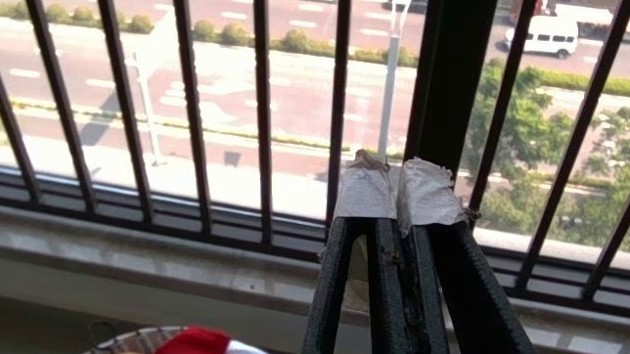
The spot at x=279, y=320 is at a depth of one thousand two hundred ninety-six millimetres.
From the lens, the spot at x=527, y=125 is about one thousand thirteen millimetres away.
Of the spot at x=145, y=2 and the spot at x=603, y=25, the one farther from the camera is the spot at x=145, y=2.
